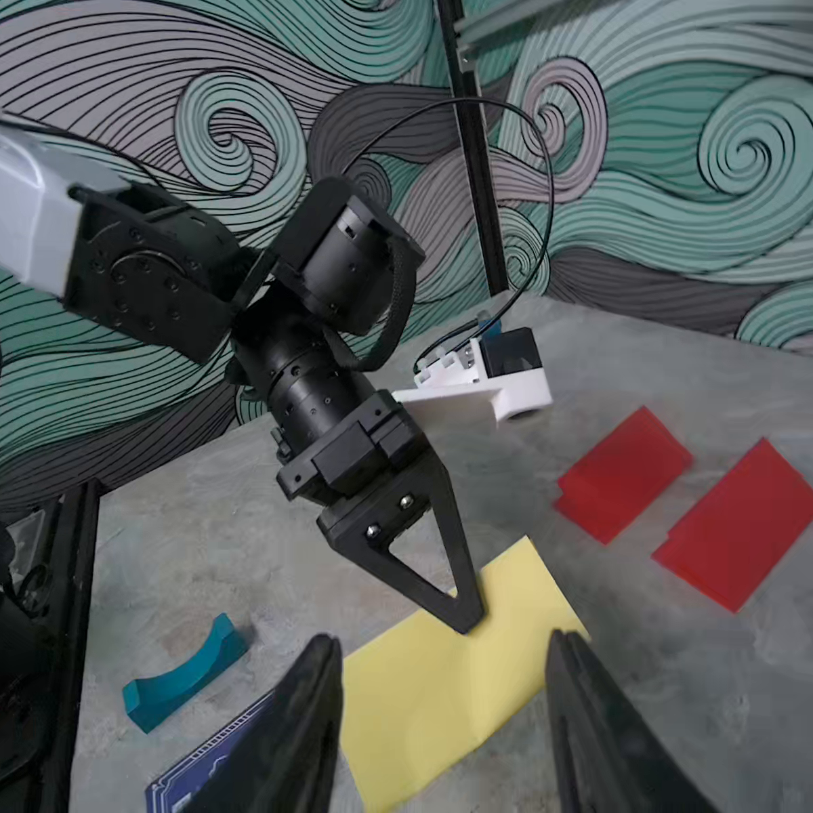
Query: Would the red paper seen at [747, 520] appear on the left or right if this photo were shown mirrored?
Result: Left
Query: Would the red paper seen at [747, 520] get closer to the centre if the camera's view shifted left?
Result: No
